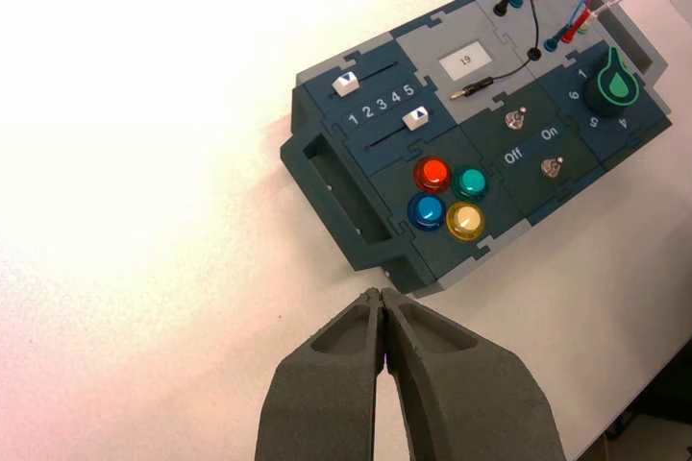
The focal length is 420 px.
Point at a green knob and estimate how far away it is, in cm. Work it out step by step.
Pixel: (613, 88)
Edges: (596, 113), (626, 69)
Span in pixels = sqrt((626 - 596)**2 + (113 - 69)**2) = 53 px
Actual span ~ 5.0 cm
Distance from the camera = focal length * actual span / span in pixels = 420 * 5.0 / 53 = 39.6 cm
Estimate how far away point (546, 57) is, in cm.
40.2
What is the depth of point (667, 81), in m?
0.534
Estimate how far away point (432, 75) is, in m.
0.377
